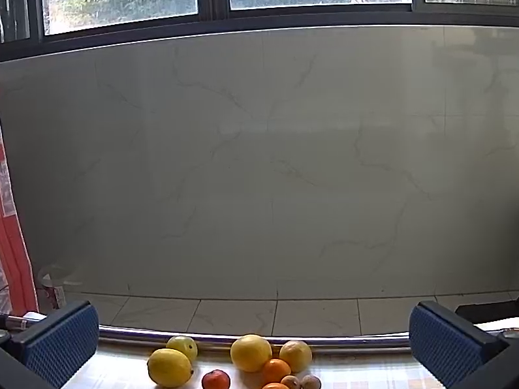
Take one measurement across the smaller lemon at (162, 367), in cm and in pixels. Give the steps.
Physical span: about 6.2 cm
Edges: (147, 367), (192, 367)
Span in the image = 192 - 147 = 45 px
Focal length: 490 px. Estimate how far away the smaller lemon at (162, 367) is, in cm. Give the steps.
Depth = focal length * physical span / span in the image = 490 * 6.2 / 45 = 67.5 cm
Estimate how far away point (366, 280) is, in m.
1.731
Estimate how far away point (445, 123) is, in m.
1.532
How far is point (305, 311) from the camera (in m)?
1.722
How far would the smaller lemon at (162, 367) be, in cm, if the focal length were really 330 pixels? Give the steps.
Depth = focal length * physical span / span in the image = 330 * 6.2 / 45 = 45.5 cm
